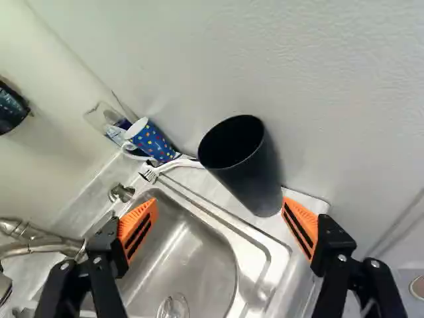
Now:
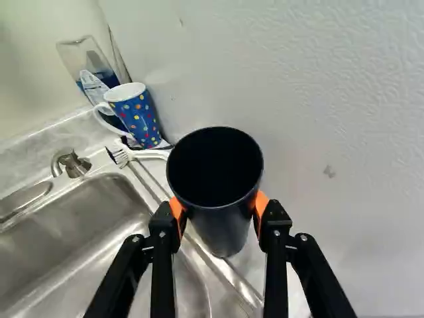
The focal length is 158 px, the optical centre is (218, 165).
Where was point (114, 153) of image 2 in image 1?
[144, 174]
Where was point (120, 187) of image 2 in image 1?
[158, 198]
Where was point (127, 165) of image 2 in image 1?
[157, 180]
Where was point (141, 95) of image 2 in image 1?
[146, 125]
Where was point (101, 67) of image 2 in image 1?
[116, 119]
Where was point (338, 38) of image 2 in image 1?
[207, 43]
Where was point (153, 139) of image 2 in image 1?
[168, 154]
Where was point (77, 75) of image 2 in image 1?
[104, 131]
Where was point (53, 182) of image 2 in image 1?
[114, 209]
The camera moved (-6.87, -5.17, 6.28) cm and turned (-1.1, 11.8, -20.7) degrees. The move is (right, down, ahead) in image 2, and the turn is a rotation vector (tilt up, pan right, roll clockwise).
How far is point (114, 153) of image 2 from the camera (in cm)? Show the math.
In image 1: (144, 174)
Lens distortion: small
With the camera's turn undone = (144, 174) rotated by (1.1, -11.8, 20.7) degrees = (103, 135)
Shift in y = 135 - 153 = -18 px
Pixels from centre = 135 - 165 = -30 px
Depth = (focal length * move down - pixels from centre * move ahead) / shift = (158 * (-5.17) - (-30) * 6.28) / (-18) = (-816.86 - (-188.4)) / (-18) = -628.46 / (-18) = 34.9 cm
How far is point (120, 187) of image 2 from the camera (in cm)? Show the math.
In image 1: (158, 198)
Lens distortion: small
With the camera's turn undone = (158, 198) rotated by (1.1, -11.8, 20.7) degrees = (109, 166)
Shift in y = 166 - 187 = -21 px
Pixels from centre = 166 - 165 = 1 px
Depth = (focal length * move down - pixels from centre * move ahead) / shift = (158 * (-5.17) - 1 * 6.28) / (-21) = (-816.86 - 6.28) / (-21) = -823.14 / (-21) = 39.2 cm
